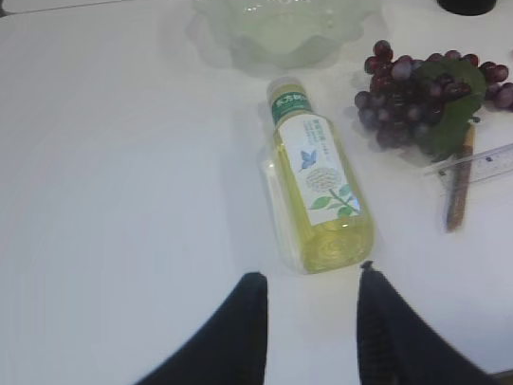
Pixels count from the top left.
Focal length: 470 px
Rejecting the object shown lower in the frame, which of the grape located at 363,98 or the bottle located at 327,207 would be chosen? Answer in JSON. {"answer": "the grape"}
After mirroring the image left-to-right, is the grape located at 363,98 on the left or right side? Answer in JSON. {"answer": "left"}
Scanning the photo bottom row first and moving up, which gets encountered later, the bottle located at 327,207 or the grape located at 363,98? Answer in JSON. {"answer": "the grape"}
